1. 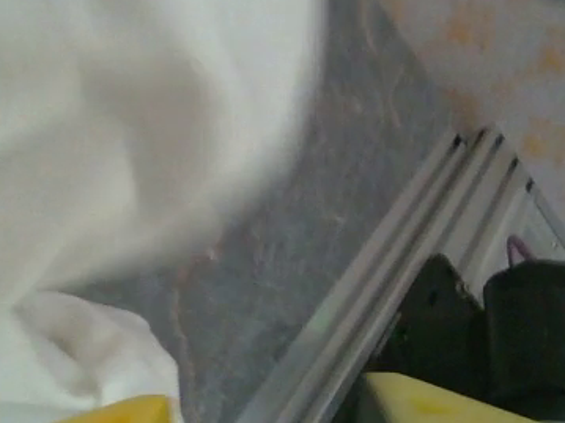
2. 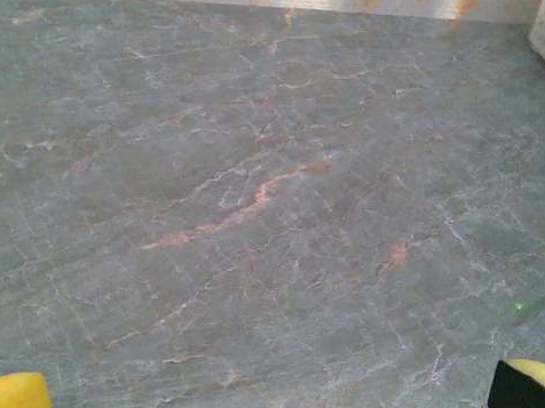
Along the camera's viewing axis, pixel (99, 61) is 40.4 cm out.
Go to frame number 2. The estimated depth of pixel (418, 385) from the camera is 27.8 cm.
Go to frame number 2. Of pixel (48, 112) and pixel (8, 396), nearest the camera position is pixel (8, 396).
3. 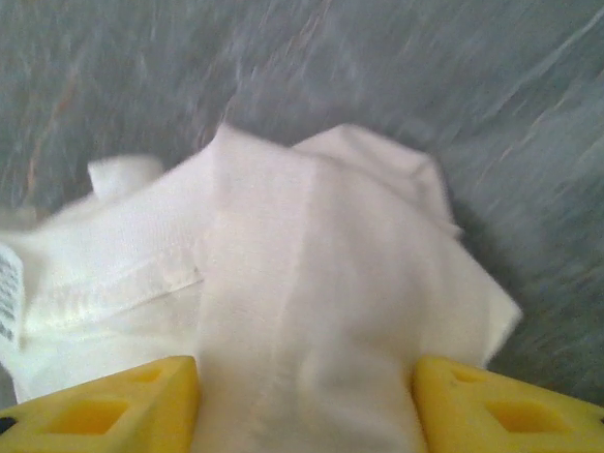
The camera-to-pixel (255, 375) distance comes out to 8.8 cm.
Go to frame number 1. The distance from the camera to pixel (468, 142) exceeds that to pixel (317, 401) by 24.1 cm.
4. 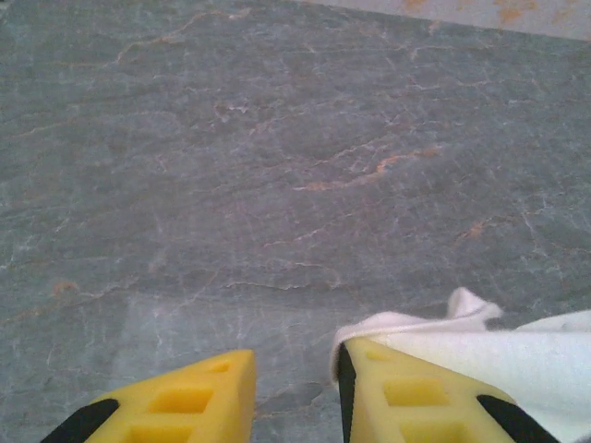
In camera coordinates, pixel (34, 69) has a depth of 39.5 cm.
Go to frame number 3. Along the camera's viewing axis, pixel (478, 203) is 9.9 cm out.
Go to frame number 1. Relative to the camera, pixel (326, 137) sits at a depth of 46.0 cm.
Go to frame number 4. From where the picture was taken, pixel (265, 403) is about 26.8 cm away.
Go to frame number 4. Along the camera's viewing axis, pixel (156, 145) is 36.6 cm out.
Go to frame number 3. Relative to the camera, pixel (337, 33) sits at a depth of 12.2 cm.
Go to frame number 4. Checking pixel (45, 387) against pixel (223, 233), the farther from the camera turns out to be pixel (223, 233).
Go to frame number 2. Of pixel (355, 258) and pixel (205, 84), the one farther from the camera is pixel (205, 84).
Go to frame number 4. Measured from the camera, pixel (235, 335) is 28.9 cm away.
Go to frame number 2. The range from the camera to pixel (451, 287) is 33.1 cm.
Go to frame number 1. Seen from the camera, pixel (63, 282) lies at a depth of 28.7 cm.
